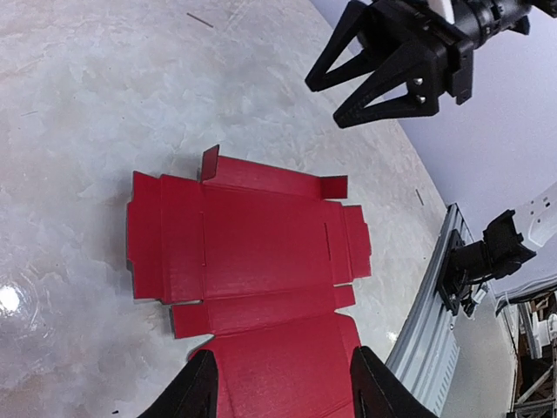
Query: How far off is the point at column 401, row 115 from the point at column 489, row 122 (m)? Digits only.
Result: 0.487
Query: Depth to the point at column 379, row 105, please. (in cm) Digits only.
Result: 20.3
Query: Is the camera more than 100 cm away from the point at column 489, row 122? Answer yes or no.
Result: No.
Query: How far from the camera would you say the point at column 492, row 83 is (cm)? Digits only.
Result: 48.4
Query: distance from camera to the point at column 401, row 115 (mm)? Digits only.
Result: 203
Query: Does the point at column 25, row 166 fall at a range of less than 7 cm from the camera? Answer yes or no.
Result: No.
